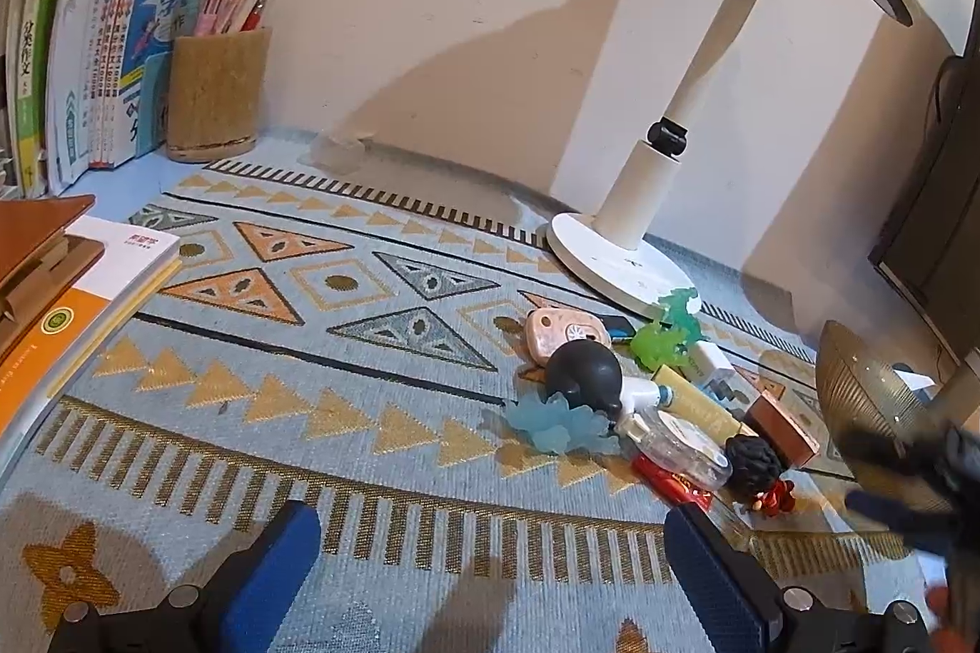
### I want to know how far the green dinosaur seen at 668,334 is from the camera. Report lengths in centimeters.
Depth: 28.8 centimeters.

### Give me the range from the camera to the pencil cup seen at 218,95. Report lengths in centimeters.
26.4 centimeters or so.

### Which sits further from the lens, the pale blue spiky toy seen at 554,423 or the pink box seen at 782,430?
I'd go with the pink box.

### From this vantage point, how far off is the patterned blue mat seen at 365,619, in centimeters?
I'd say 11.8 centimeters.

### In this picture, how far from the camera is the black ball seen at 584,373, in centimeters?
Roughly 19.7 centimeters from the viewpoint.

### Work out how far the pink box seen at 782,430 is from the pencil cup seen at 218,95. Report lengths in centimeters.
I get 50.4 centimeters.

